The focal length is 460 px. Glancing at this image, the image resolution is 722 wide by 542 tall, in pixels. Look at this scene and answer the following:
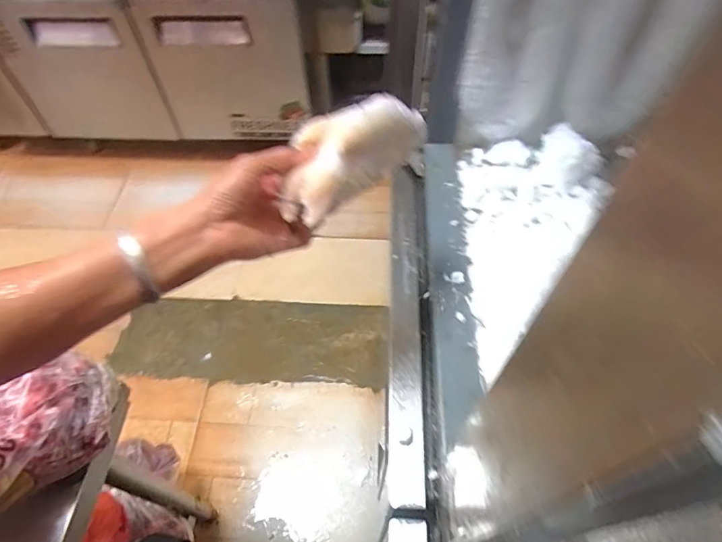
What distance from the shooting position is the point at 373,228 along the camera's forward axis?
73.58 inches

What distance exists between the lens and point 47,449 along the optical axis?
495 millimetres

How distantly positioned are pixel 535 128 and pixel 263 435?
114.8 cm

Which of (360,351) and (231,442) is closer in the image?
(231,442)

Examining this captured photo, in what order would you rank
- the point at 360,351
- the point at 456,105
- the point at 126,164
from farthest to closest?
the point at 126,164
the point at 360,351
the point at 456,105

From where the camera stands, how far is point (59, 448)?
506 millimetres

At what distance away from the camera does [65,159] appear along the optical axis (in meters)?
2.122

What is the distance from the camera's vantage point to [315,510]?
1285 mm

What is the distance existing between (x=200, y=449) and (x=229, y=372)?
250mm

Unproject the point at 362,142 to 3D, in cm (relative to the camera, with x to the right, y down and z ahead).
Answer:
(0.1, -11.3, 40.2)

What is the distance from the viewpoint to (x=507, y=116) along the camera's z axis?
2.299 feet

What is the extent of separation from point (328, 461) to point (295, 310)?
52.9cm

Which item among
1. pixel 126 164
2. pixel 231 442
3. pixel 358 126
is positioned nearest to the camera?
pixel 358 126

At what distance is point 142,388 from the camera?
1466mm

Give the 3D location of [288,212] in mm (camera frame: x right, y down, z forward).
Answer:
(-65, -52, 408)

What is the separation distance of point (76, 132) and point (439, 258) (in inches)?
89.19

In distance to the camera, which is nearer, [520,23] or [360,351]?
[520,23]

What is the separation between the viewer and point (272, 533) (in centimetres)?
124.6

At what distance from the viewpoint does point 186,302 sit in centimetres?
159.7

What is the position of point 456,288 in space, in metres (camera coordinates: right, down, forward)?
(0.125, 0.023, 0.594)

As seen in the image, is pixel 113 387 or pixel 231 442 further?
pixel 231 442

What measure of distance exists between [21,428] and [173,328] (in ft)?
3.682

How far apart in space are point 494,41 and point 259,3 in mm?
1090
